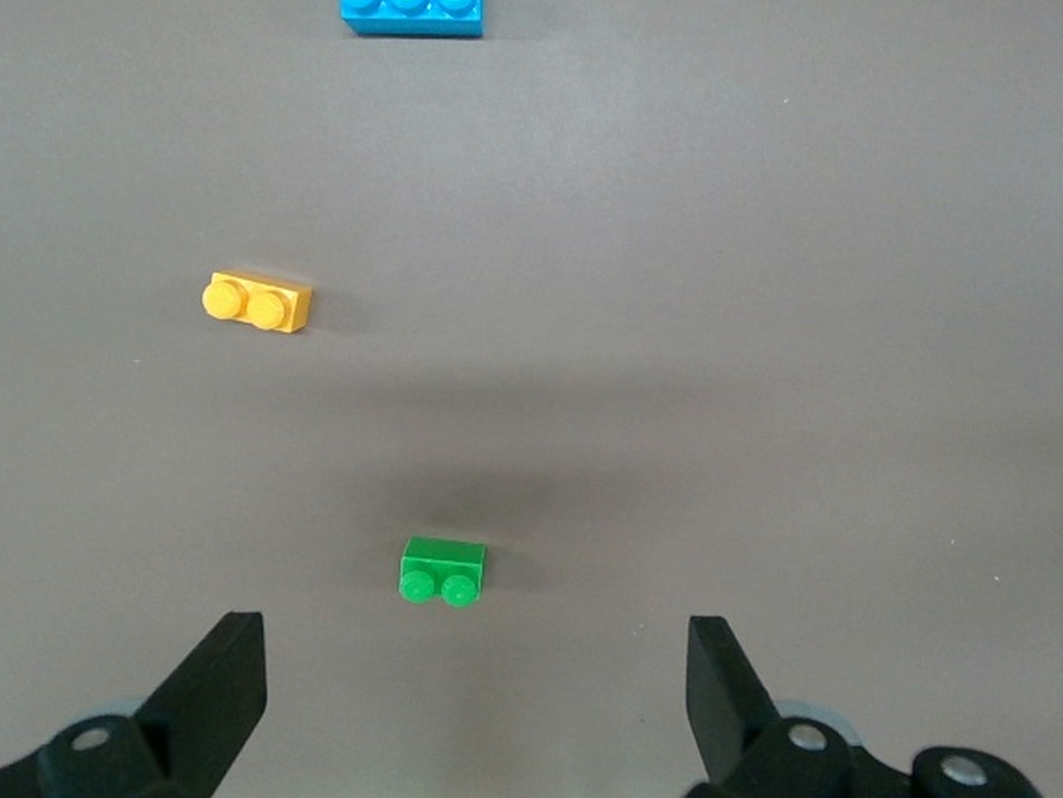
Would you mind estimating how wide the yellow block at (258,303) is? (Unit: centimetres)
around 3.8 centimetres
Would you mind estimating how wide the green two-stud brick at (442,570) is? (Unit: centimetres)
around 6.4 centimetres
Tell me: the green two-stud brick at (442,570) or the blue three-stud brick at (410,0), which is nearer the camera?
the blue three-stud brick
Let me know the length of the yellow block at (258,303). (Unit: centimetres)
around 7.4 centimetres
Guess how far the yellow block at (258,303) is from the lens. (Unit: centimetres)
around 50.9 centimetres
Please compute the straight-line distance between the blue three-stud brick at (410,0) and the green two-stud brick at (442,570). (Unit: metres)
around 0.407 metres
